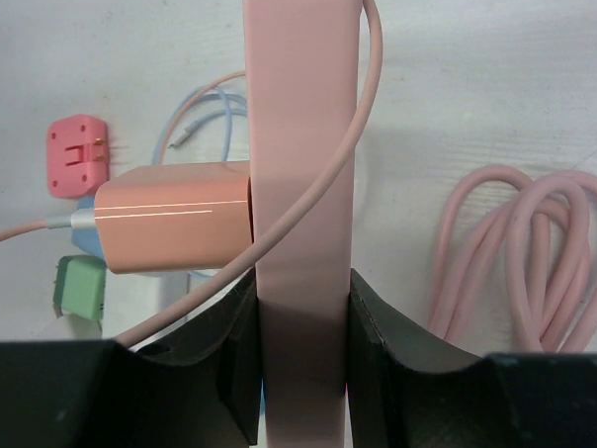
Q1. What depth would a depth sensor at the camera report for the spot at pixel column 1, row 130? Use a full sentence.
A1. The spot at pixel column 1, row 130 lies at roughly 0.384 m from the camera.

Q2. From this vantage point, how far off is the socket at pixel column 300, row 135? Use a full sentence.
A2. The depth of the socket at pixel column 300, row 135 is 0.095 m.

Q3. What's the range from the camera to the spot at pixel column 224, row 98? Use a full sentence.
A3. The depth at the spot at pixel column 224, row 98 is 0.269 m.

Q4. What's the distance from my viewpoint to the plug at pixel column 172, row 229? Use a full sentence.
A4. From where the picture was taken, the plug at pixel column 172, row 229 is about 0.105 m away.

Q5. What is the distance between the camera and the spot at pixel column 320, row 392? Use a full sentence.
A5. Looking through the camera, the spot at pixel column 320, row 392 is about 0.120 m away.

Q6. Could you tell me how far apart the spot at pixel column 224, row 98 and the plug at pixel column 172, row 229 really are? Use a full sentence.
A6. A string stretched from the spot at pixel column 224, row 98 to the plug at pixel column 172, row 229 would measure 0.187 m.

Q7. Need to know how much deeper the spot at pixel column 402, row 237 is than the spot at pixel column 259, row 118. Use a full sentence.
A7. Seen from the camera, the spot at pixel column 402, row 237 lies further off than the spot at pixel column 259, row 118 by about 0.124 m.

